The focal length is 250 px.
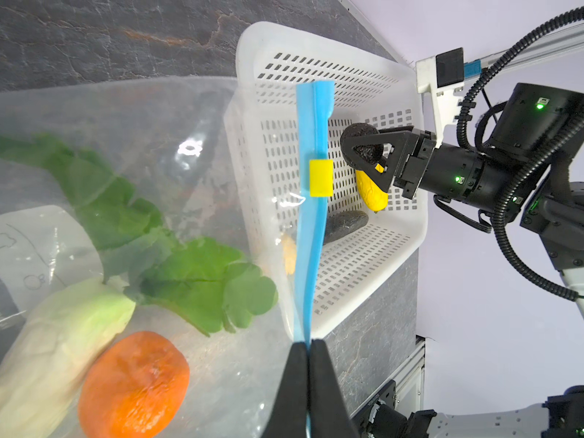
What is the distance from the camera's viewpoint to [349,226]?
1.262 ft

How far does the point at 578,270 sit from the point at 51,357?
43.6 cm

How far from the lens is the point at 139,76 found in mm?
226

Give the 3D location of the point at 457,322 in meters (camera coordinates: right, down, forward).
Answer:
(0.474, 0.277, 0.689)

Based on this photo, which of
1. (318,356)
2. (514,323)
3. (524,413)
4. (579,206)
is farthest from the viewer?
(514,323)

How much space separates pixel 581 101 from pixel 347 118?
0.284 metres

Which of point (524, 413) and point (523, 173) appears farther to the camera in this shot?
point (524, 413)

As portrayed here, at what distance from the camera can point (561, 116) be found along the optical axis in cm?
21.6

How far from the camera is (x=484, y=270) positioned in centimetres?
63.3

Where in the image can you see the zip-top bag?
[175,113]

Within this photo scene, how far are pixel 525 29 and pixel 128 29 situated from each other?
2.435 feet

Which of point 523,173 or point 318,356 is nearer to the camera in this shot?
point 318,356

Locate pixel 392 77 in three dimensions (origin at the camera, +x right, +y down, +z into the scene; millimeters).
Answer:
(146, -193, 351)

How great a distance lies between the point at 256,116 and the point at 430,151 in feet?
0.627

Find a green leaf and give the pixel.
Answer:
[194,280]

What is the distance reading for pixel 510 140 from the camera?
24.1cm

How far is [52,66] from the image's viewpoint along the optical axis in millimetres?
189

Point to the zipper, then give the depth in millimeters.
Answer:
(312,125), 84 millimeters

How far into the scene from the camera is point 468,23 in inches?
19.51

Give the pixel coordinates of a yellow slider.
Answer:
[321, 177]

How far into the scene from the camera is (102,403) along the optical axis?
16.0 cm
